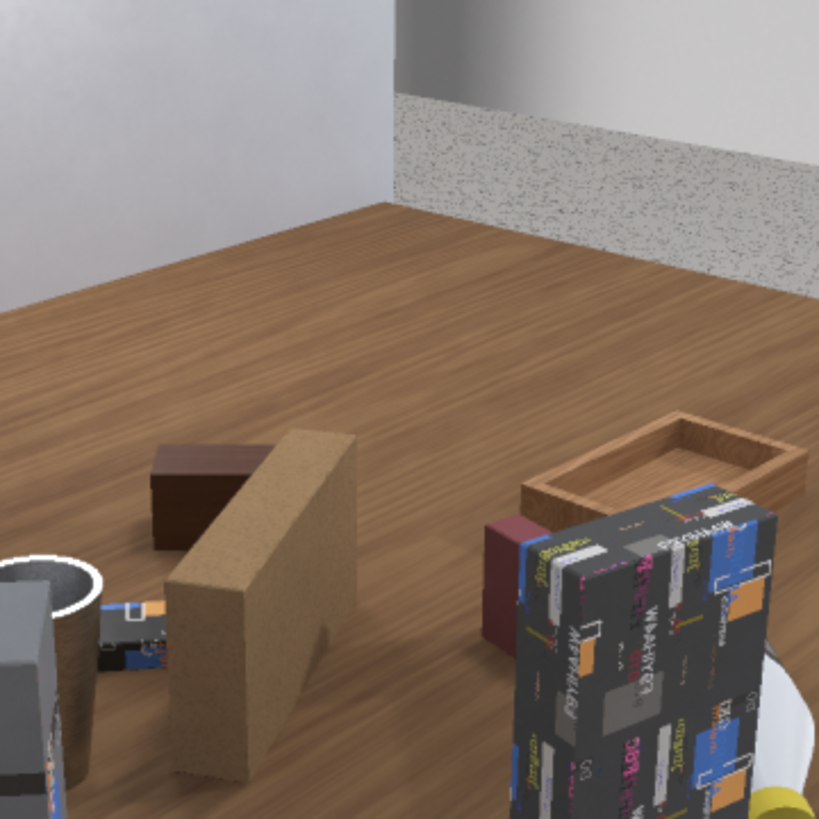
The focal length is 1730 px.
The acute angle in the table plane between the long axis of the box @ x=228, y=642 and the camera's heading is 14°.
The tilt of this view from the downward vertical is 69°.
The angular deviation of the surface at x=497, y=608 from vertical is 0°.
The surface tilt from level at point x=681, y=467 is 0°.
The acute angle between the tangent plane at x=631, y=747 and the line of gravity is 0°.
